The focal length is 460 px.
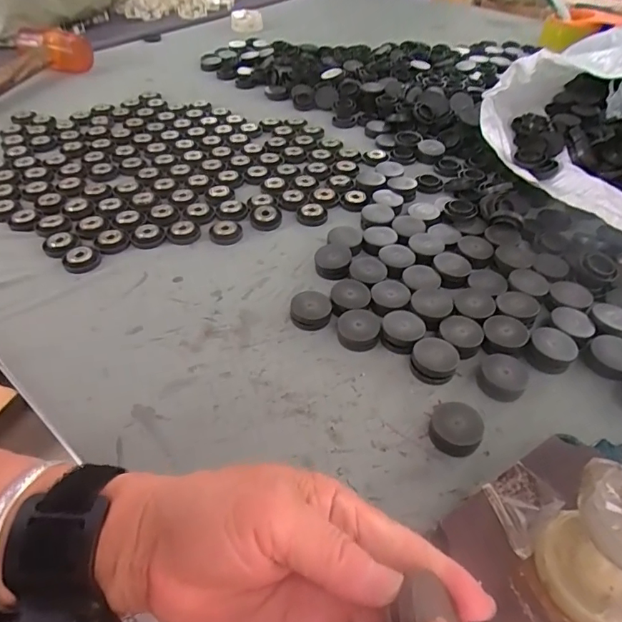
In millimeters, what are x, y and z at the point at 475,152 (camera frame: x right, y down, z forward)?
(204, -197, 578)

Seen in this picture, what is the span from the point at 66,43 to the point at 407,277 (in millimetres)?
721

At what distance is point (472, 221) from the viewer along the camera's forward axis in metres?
0.469

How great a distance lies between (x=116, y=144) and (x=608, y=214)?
0.570 meters

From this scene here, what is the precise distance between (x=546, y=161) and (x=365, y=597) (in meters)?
0.502

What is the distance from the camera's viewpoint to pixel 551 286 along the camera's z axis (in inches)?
15.68

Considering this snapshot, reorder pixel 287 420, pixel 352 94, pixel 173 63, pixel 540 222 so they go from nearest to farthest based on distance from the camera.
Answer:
1. pixel 287 420
2. pixel 540 222
3. pixel 352 94
4. pixel 173 63

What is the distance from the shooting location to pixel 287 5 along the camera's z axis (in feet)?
3.474

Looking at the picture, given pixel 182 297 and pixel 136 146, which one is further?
pixel 136 146

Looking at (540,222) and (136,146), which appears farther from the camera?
(136,146)

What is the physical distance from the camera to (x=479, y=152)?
579 millimetres

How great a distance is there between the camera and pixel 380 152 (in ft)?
1.890

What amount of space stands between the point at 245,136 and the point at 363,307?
347 millimetres

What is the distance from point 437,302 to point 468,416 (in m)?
0.110

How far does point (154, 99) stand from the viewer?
681 mm

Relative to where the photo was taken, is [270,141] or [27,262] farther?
[270,141]

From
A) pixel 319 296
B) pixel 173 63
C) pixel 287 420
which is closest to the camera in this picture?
pixel 287 420

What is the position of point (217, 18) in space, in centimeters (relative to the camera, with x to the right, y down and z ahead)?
(-20.5, -64.1, 102.0)

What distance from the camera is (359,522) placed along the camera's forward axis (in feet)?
0.621

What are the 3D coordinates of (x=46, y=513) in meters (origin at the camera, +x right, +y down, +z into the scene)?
(-0.108, 0.082, 0.189)

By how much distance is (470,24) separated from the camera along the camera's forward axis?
964 millimetres

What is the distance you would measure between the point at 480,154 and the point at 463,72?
0.266 m

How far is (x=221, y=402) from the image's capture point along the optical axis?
327mm
